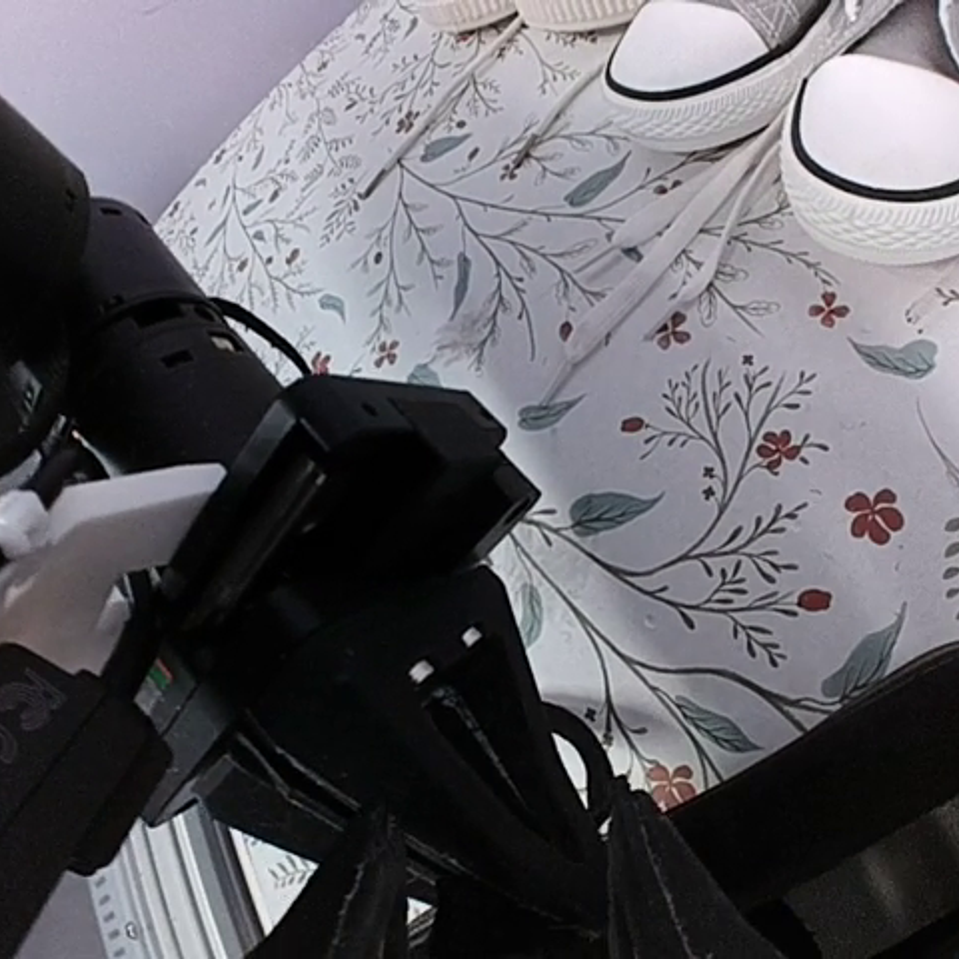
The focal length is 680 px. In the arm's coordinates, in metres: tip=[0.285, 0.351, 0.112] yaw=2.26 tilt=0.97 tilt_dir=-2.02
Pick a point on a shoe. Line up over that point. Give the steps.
Shoe: pixel (918, 184)
Spot straight below the gripper: (518, 821)
Error right in the picture ≈ 0.098 m
Error up in the picture ≈ 0.139 m
Picture right, in the arm's axes = (cos(yaw), sin(yaw)) = (cos(2.26), sin(2.26)) = (-0.636, 0.772)
Picture up, in the arm's axes = (-sin(yaw), cos(yaw)) = (-0.772, -0.636)
Move = error right · picture right + error up · picture up = 0.098 · (-0.636, 0.772) + 0.139 · (-0.772, -0.636) = (-0.170, -0.013) m
Goal = tip + move = (0.285, 0.351) + (-0.170, -0.013) = (0.115, 0.338) m
Distance to move = √((-0.170)² + (-0.013)²) = 0.170 m
Lined up before the move (within 0.02 m)? 0.170 ≥ 0.02, so no
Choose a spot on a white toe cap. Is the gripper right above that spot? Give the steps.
White toe cap: pixel (886, 124)
Spot straight below the gripper: (518, 821)
Error right in the picture ≈ 0.097 m
Error up in the picture ≈ 0.161 m
Picture right, in the arm's axes = (cos(yaw), sin(yaw)) = (cos(2.26), sin(2.26)) = (-0.636, 0.772)
Picture up, in the arm's axes = (-sin(yaw), cos(yaw)) = (-0.772, -0.636)
Move = error right · picture right + error up · picture up = 0.097 · (-0.636, 0.772) + 0.161 · (-0.772, -0.636) = (-0.186, -0.028) m
Goal = tip + move = (0.285, 0.351) + (-0.186, -0.028) = (0.099, 0.323) m
Distance to move = √((-0.186)² + (-0.028)²) = 0.188 m
Lined up (within 0.02 m)? 0.188 ≥ 0.02, so no
